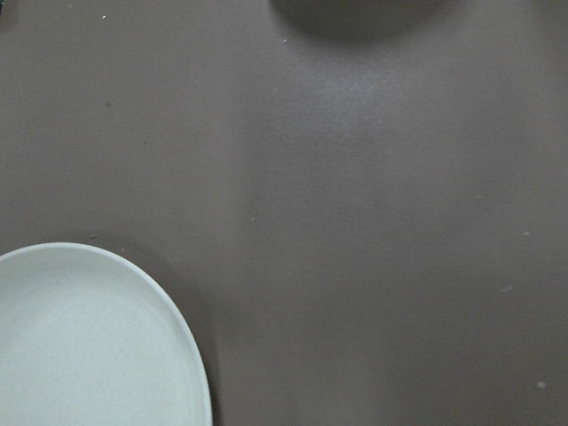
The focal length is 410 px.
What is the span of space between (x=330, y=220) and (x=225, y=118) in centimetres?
9.8

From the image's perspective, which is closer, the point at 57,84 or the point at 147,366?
the point at 147,366

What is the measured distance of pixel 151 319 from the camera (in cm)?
24.9

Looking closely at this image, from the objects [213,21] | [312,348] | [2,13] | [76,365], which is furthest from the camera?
[2,13]

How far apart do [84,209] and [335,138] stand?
173mm

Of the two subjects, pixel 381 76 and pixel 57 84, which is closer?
pixel 381 76

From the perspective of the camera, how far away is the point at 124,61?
0.970 ft

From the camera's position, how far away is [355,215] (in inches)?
9.46

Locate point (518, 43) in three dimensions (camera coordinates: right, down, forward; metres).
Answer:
(0.140, -0.101, 0.245)

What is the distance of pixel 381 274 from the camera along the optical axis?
0.23m

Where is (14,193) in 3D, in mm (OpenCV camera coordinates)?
(-191, -13, 289)

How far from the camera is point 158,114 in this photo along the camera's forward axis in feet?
0.92

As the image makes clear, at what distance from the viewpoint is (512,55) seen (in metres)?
0.24

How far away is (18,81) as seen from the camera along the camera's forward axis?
310mm

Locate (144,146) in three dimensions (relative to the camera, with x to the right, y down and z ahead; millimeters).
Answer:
(-95, -44, 277)

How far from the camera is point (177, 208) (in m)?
0.26

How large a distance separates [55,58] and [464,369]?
345 millimetres

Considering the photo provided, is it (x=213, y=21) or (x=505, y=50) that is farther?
(x=213, y=21)

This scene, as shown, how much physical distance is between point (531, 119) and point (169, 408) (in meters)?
0.26

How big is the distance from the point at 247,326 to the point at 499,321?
0.14 m

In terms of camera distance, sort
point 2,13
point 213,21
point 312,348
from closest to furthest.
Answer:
point 312,348 → point 213,21 → point 2,13

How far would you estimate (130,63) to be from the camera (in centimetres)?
29.4

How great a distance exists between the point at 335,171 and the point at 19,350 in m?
0.23
